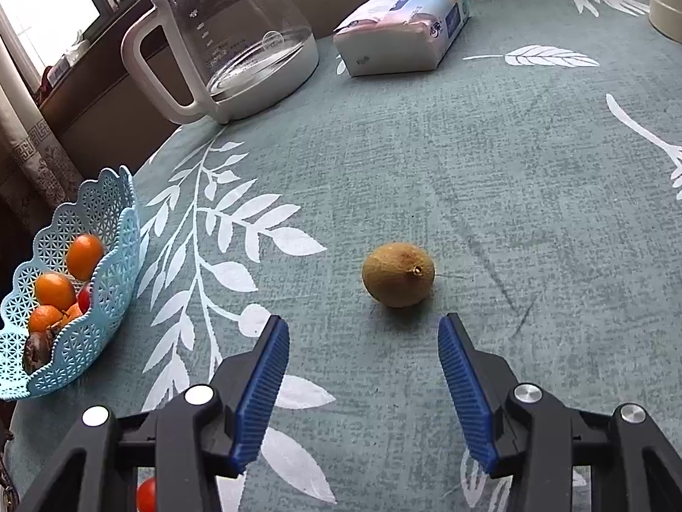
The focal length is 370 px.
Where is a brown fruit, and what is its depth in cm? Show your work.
Location: (399, 273)
Edges: (361, 275), (434, 275)
Size in the image = 434 - 361 = 73 px
Actual size ≈ 2.9 cm
Depth = focal length * actual size / size in the image = 370 * 2.9 / 73 = 14.7 cm
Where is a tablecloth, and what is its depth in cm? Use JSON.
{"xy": [547, 167], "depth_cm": 17.0}
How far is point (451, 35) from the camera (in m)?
0.297
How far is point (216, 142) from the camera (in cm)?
35.5
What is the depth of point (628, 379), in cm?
9.5
